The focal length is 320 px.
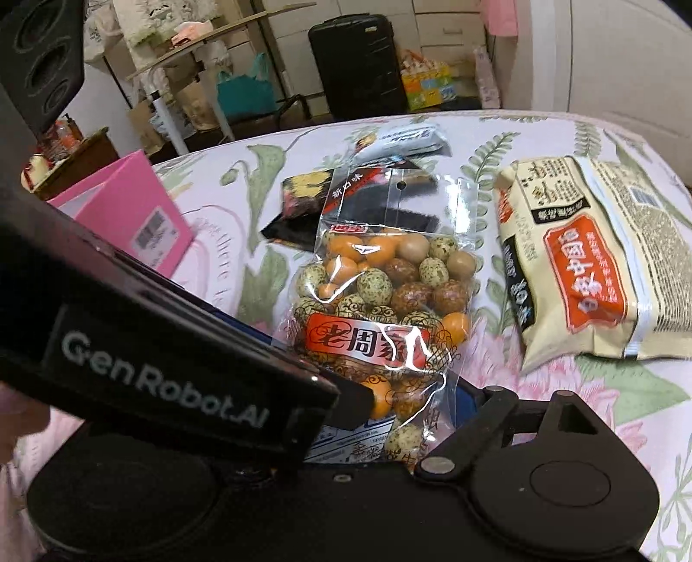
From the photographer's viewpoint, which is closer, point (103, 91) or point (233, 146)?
point (233, 146)

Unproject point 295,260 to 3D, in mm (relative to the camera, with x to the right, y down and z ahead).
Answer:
(-32, -29, 231)

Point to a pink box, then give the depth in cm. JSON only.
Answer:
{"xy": [130, 216], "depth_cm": 22.4}

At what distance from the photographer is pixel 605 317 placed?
0.116 m

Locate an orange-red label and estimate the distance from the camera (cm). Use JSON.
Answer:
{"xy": [597, 264], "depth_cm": 12.4}

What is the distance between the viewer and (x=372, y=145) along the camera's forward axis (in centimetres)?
28.3

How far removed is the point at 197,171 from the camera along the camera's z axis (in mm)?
416

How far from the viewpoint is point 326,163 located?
0.319 meters

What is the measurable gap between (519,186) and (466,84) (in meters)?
1.616

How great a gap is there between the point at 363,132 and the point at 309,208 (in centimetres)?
19.0

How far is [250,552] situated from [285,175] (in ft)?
1.097

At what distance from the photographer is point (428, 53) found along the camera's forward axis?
1216mm

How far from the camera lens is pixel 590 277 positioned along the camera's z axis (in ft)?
0.399

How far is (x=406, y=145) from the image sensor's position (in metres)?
0.274

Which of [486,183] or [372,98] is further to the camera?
[372,98]

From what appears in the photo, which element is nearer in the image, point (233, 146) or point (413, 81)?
point (233, 146)

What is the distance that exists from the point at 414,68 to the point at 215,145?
39.79 inches

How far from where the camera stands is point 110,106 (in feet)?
4.135

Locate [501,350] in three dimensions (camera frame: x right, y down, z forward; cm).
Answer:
(8.5, 2.6, 15.4)
